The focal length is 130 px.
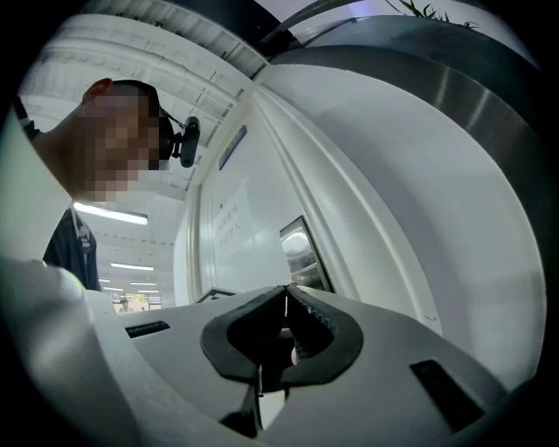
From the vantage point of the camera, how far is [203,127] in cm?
106.0

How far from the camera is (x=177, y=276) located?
110.7 centimetres

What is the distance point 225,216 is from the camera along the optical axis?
53.6 centimetres

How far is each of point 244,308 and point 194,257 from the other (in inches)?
33.00

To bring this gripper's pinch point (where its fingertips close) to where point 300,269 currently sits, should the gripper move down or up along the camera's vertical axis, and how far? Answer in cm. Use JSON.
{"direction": "down", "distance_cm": 3.9}

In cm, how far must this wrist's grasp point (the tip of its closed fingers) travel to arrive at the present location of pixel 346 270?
11.1

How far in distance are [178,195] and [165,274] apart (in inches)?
79.46

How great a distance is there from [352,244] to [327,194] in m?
0.086

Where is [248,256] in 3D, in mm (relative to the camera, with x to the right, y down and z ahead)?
(-101, 104, 379)

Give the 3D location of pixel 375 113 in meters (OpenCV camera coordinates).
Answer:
(0.167, -0.194, 0.168)

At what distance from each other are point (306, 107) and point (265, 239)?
1.236 feet

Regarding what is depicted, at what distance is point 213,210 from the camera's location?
663mm

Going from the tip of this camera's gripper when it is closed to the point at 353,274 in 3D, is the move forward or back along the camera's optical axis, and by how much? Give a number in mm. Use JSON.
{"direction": "forward", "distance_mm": 48}

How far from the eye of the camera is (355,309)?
0.065 m

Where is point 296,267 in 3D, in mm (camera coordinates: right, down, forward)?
(28, 91, 250)

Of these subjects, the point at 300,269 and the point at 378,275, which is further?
the point at 300,269

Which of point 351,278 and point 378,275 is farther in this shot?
point 351,278

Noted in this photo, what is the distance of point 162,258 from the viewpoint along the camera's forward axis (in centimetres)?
232.2

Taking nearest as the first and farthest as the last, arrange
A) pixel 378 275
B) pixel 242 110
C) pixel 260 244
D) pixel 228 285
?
pixel 378 275
pixel 260 244
pixel 228 285
pixel 242 110

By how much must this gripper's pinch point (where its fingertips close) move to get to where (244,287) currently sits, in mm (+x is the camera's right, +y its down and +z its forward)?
(-110, 150, 264)

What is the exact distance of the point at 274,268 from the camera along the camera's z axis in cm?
30.1

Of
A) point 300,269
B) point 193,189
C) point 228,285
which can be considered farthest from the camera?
point 193,189

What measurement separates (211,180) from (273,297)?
0.928 meters

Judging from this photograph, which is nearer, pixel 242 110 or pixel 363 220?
pixel 363 220

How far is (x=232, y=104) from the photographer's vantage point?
3.068ft

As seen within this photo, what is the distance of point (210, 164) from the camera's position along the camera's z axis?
92.1 centimetres

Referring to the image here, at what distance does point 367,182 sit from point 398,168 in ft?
0.213
